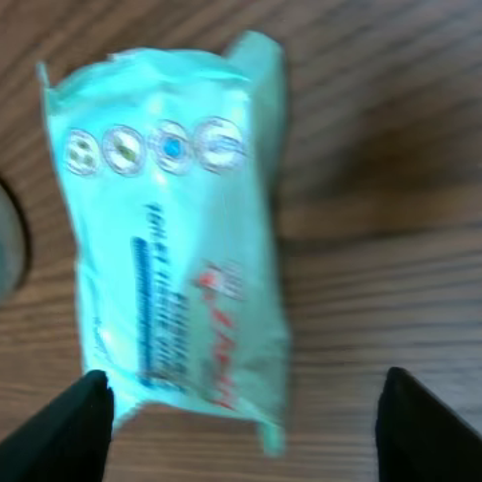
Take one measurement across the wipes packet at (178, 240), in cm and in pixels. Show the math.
Physical size ≈ 10.5 cm
Endpoints: (159, 51), (197, 411)
Size in pixels = √((197 − 159)² + (411 − 51)²) = 362 px
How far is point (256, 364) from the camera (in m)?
0.128
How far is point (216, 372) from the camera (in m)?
0.130
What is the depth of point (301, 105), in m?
0.123
